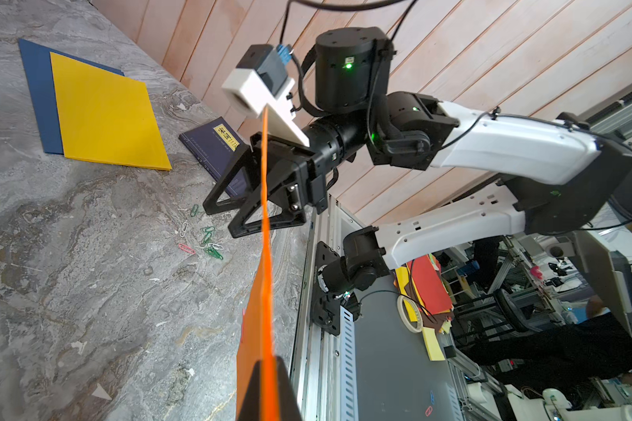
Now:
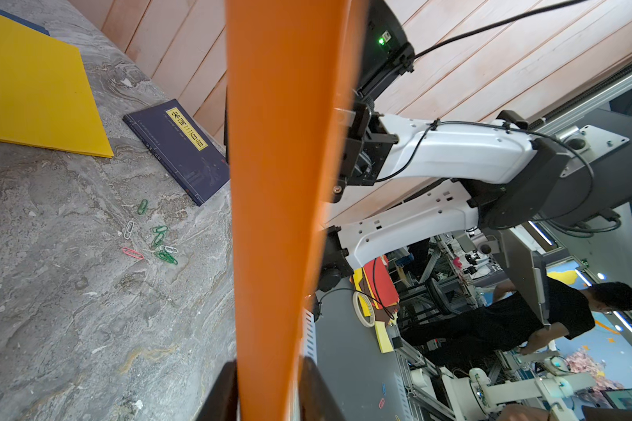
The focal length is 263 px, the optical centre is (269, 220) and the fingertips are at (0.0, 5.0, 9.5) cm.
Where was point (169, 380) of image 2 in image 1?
[215, 356]
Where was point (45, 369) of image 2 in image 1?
[123, 334]
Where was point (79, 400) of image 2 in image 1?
[147, 361]
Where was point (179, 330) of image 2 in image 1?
[224, 315]
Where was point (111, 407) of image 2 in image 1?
[170, 371]
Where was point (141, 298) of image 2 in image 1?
[193, 286]
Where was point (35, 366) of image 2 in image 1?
[117, 331]
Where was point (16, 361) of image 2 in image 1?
[104, 326]
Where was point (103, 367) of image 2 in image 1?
[164, 338]
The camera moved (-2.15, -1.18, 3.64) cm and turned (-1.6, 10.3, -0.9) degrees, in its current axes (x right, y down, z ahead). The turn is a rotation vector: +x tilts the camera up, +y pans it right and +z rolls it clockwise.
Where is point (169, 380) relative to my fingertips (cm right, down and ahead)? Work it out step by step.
Same point in image 1: (215, 356)
Lens distortion: small
With the camera's turn undone = (215, 356) rotated by (1.6, -10.3, 0.9) degrees = (162, 353)
Disparity in y = 353 − 380 = -27 px
Pixels from centre = 353 − 220 = 133 px
Depth = (focal length × move down − pixels from centre × move ahead) ÷ disparity = (263 × (-1.18) − 133 × 3.64) ÷ (-27) = (-310.34 − 484.12) ÷ (-27) = -794.46 ÷ (-27) = 29.4 cm
Right of the camera ≈ -11.1 cm
Down from the camera ≈ 16.7 cm
From the fingertips = (right, down, depth) − fingertips = (-11.1, 16.7, 29.4) − (0.0, 5.0, 9.5) = (-11.1, 11.7, 19.9) cm
Would closing now pinch that exact spot? no
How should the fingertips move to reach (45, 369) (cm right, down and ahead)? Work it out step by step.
Same point in image 1: (123, 334)
Lens distortion: small
With the camera's turn undone = (123, 334) rotated by (1.6, -10.3, 0.9) degrees = (54, 337)
Disparity in y = 337 − 369 = -32 px
Pixels from centre = 337 − 220 = 117 px
Depth = (focal length × move down − pixels from centre × move ahead) ÷ disparity = (263 × (-1.18) − 117 × 3.64) ÷ (-32) = (-310.34 − 425.88) ÷ (-32) = -736.22 ÷ (-32) = 23.0 cm
Right of the camera ≈ -19.6 cm
Down from the camera ≈ 12.3 cm
From the fingertips = (right, down, depth) − fingertips = (-19.6, 12.3, 23.0) − (0.0, 5.0, 9.5) = (-19.6, 7.3, 13.5) cm
Would closing now pinch that exact spot? no
